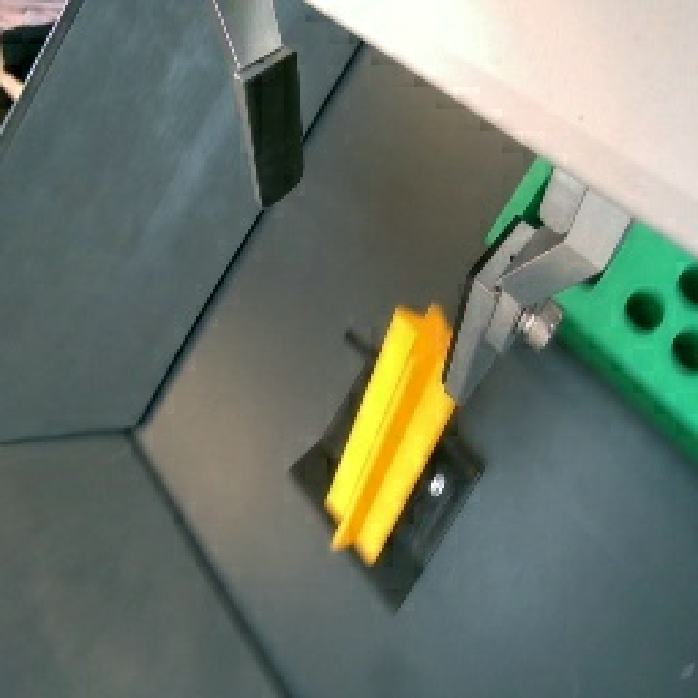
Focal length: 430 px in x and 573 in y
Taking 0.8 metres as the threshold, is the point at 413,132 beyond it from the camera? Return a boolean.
False
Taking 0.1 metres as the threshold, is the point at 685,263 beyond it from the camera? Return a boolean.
True
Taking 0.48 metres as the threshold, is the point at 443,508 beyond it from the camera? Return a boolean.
False
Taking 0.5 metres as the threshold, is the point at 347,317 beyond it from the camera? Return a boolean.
False
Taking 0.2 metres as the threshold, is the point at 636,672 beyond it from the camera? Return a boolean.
True
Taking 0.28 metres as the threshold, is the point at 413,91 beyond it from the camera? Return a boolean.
True
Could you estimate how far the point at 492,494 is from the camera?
~0.337 metres
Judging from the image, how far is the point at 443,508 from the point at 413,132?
~0.258 metres
